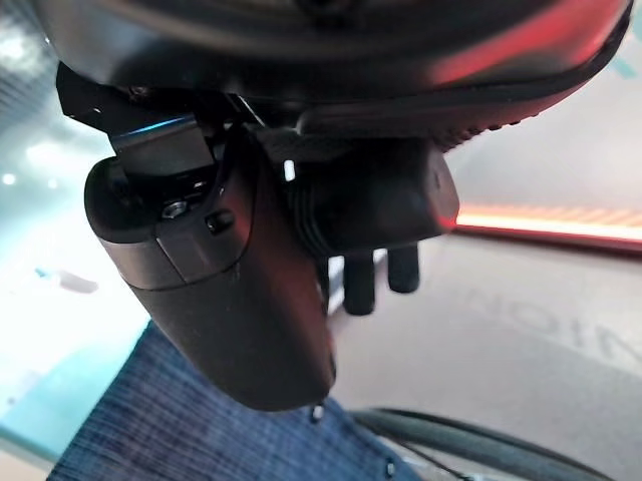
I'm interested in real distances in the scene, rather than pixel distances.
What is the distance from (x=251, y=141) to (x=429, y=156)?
0.041 m

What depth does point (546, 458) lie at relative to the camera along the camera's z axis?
0.271 meters

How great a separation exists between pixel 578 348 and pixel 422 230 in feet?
2.481

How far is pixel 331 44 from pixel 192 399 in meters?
0.183

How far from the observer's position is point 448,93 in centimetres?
5.0

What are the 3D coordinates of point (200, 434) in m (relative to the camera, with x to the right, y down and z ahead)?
(-0.066, 0.101, 0.167)

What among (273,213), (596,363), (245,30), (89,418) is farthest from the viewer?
(596,363)

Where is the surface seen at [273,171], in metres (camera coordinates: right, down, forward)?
(-0.011, -0.018, 0.068)

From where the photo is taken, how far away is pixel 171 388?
0.535 ft

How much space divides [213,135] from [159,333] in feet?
0.486

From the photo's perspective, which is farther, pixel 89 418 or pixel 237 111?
pixel 89 418

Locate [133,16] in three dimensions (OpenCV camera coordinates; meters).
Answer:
(-0.023, -0.029, 0.037)

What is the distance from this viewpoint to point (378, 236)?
0.240 ft

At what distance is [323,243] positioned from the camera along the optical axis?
74 millimetres

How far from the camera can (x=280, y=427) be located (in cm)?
19.3

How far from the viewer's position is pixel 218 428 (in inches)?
6.81

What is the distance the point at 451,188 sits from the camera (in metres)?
0.080

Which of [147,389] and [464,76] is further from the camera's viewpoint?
[147,389]

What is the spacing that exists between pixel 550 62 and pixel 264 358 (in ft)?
0.255

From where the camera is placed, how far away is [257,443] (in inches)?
7.23

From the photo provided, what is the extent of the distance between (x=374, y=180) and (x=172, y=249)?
4.5 centimetres

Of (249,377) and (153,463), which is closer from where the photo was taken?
(249,377)

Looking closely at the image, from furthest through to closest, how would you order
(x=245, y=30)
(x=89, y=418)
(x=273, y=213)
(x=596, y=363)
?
1. (x=596, y=363)
2. (x=89, y=418)
3. (x=273, y=213)
4. (x=245, y=30)
